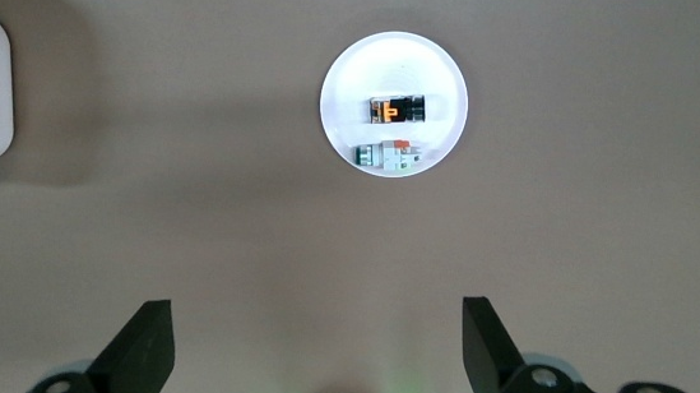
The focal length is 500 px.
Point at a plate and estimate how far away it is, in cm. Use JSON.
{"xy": [393, 63], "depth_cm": 62.4}
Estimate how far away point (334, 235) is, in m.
0.677
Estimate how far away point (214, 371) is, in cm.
72.9
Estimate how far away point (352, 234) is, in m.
0.676
